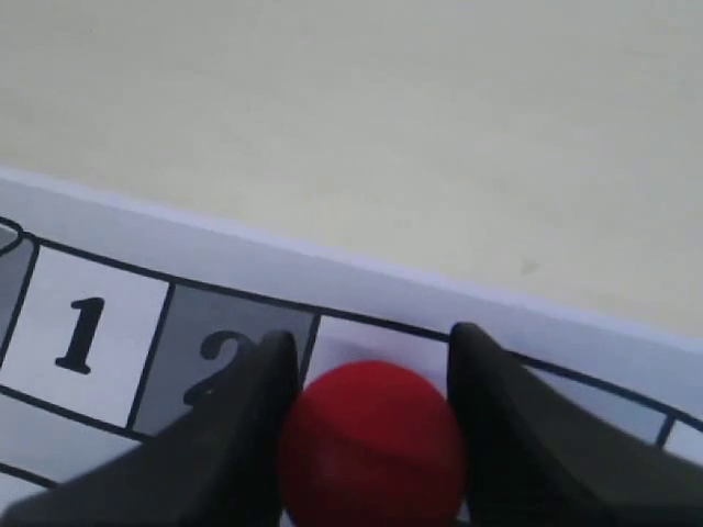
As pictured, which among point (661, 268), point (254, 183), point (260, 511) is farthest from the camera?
point (254, 183)

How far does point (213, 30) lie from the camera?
0.581 ft

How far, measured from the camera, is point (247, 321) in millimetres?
158

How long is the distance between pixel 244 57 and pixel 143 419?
115mm

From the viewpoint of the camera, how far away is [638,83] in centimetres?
15.4

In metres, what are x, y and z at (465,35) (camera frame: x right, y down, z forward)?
(0.035, -0.062, 0.164)

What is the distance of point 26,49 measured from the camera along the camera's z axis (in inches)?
7.33

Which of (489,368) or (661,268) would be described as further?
(661,268)

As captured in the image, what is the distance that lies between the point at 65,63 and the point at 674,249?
0.641 feet

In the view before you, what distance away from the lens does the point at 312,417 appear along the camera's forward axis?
0.318 feet

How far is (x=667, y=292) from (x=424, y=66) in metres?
0.092

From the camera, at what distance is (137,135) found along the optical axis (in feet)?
0.571

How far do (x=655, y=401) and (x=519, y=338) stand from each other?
1.41 inches

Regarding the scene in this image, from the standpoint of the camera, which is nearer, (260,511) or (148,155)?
(260,511)

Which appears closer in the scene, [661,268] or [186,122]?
[661,268]

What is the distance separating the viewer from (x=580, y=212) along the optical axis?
0.150 m

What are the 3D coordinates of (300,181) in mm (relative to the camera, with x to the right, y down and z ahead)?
(-15, -18, 164)

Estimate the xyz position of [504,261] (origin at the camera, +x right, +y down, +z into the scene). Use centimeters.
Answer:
(4.3, 0.6, 15.1)

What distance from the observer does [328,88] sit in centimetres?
16.8

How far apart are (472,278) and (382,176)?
0.130ft

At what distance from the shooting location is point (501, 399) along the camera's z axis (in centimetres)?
8.4

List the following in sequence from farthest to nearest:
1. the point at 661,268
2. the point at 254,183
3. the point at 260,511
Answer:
the point at 254,183 > the point at 661,268 > the point at 260,511

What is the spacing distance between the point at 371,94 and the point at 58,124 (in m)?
0.103
